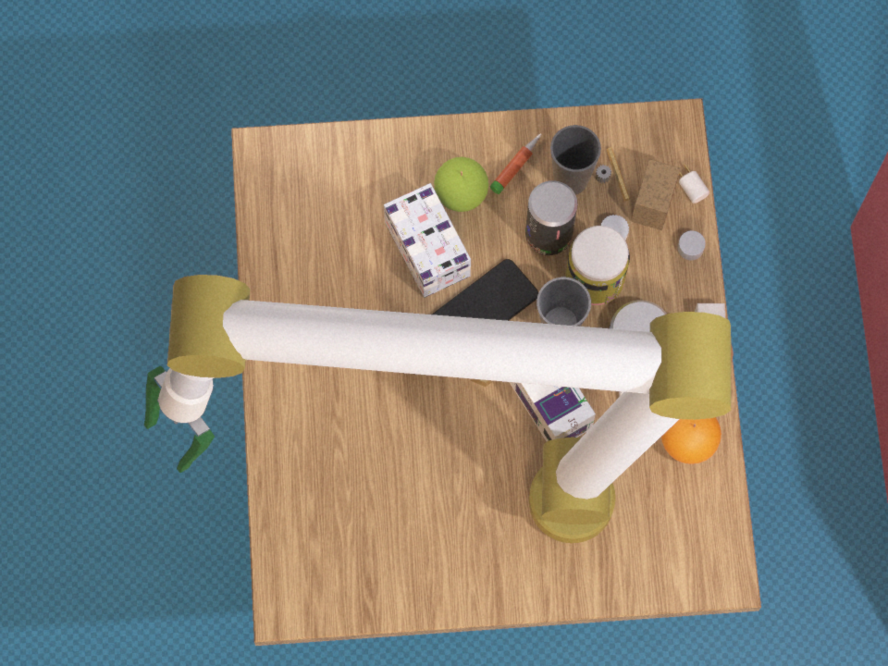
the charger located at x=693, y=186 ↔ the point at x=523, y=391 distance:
0.39 meters.
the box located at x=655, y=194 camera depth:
3.04 meters.
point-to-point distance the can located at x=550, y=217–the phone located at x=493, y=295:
0.15 meters.
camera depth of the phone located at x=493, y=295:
3.06 meters.
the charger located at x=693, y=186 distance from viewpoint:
3.09 meters.
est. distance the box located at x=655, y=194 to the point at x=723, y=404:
0.74 meters.
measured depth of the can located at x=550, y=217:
2.97 meters.
